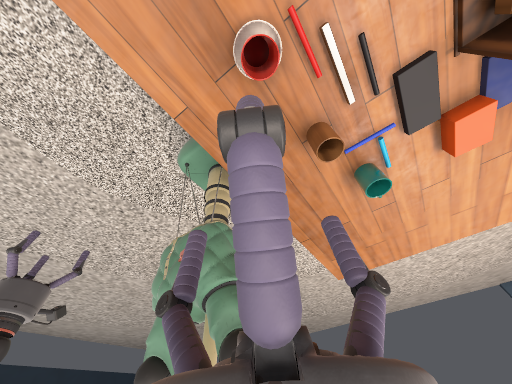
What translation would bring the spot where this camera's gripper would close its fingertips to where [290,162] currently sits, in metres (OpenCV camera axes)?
(0.102, -0.094, 0.468)

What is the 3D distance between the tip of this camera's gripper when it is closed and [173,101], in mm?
443

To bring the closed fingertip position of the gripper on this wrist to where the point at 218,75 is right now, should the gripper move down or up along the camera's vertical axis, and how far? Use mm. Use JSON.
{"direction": "up", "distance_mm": 262}

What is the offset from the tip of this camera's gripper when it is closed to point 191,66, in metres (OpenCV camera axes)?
(-0.141, -0.273, 0.289)

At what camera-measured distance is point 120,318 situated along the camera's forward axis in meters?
3.493

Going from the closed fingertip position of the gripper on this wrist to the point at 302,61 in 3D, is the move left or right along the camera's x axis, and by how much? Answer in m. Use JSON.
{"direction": "right", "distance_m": 0.099}

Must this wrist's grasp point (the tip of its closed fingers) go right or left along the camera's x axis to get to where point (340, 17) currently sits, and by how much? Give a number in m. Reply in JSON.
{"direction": "right", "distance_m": 0.163}

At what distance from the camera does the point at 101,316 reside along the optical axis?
3.373m

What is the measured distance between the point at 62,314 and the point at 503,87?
116.0cm

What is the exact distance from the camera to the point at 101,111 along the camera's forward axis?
123.1cm

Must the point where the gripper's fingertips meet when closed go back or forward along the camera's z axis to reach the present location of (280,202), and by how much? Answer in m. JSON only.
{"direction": "back", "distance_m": 0.090}

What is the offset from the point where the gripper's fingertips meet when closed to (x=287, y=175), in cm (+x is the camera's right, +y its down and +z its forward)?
(9.8, -5.7, 50.0)

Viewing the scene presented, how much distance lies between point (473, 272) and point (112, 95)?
529.1 centimetres

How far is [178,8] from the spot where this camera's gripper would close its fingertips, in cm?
43.6

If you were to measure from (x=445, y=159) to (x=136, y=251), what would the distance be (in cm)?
263.4

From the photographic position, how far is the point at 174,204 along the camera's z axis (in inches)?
70.49

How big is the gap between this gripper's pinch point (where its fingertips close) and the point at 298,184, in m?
0.547

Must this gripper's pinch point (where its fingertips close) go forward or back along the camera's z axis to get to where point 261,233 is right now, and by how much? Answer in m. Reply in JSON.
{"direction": "back", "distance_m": 0.093}

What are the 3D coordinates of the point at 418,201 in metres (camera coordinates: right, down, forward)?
(0.628, 0.037, 0.761)

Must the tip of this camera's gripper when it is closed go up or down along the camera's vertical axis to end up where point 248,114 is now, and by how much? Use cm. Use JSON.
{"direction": "up", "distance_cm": 2.3}
